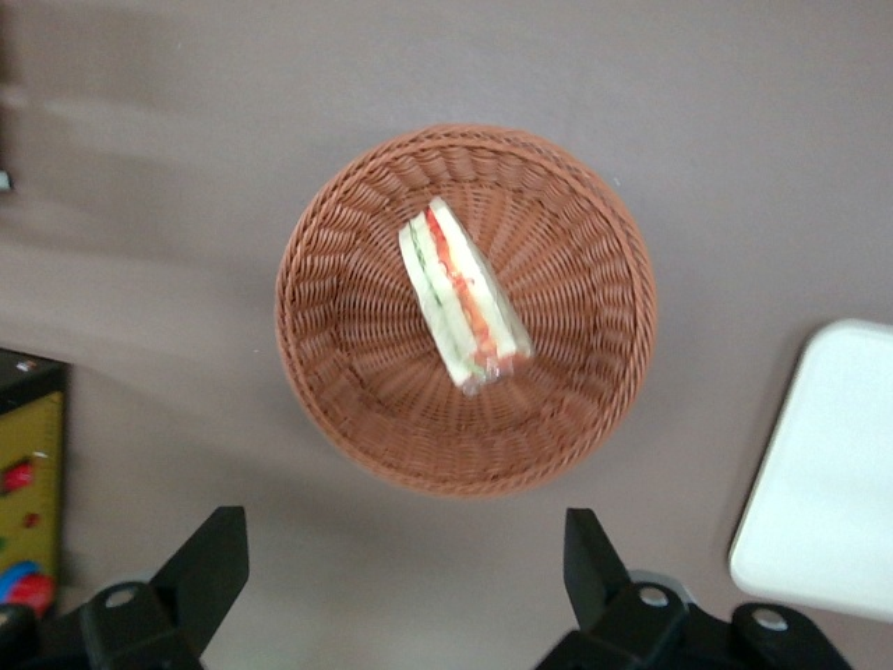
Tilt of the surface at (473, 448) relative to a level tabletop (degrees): 43°
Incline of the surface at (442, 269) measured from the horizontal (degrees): 43°
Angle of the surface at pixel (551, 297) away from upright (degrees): 85°
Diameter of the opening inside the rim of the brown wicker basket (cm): 27 centimetres
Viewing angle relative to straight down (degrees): 14°
